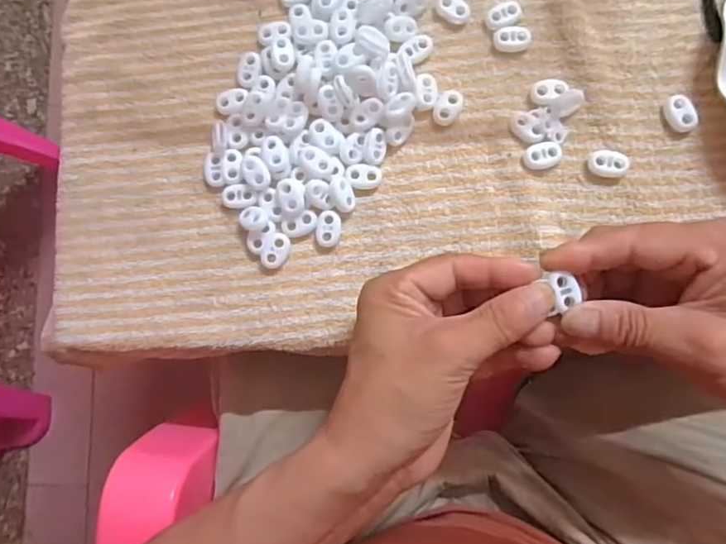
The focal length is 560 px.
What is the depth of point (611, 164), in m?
0.326
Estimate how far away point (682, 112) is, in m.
0.323
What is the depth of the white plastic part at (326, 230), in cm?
34.0
